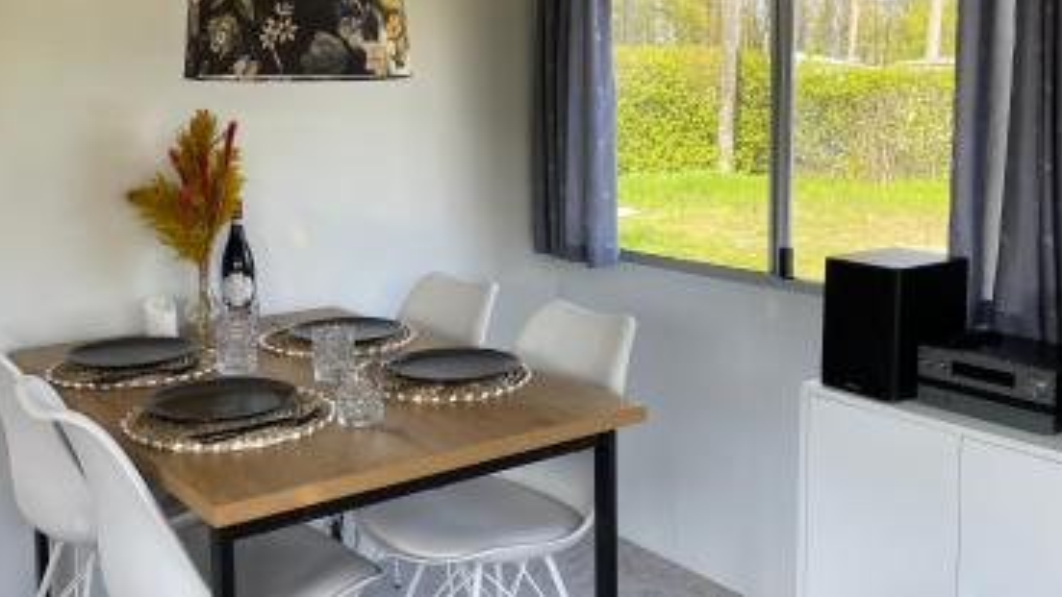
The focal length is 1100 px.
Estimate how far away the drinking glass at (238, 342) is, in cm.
270.0
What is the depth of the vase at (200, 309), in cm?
305.7
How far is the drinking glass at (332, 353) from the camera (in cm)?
246.5
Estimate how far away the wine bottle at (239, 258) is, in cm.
312.9
